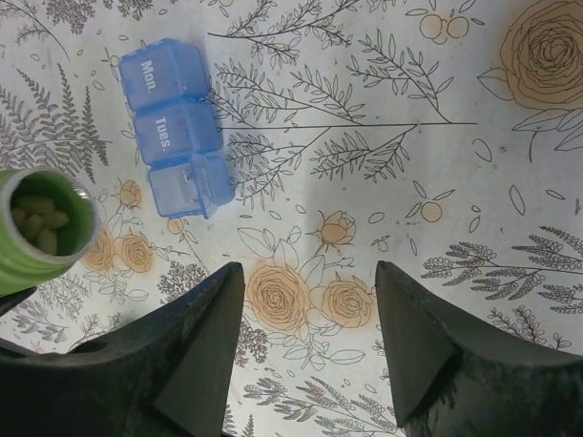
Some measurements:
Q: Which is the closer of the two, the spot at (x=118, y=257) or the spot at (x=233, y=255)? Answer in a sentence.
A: Between the spot at (x=233, y=255) and the spot at (x=118, y=257), the nearer to the camera turns out to be the spot at (x=233, y=255).
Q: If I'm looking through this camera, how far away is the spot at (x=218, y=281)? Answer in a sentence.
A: The distance between the camera and the spot at (x=218, y=281) comes out to 12.2cm.
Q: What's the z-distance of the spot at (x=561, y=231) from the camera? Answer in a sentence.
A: The spot at (x=561, y=231) is at a depth of 15.9cm.
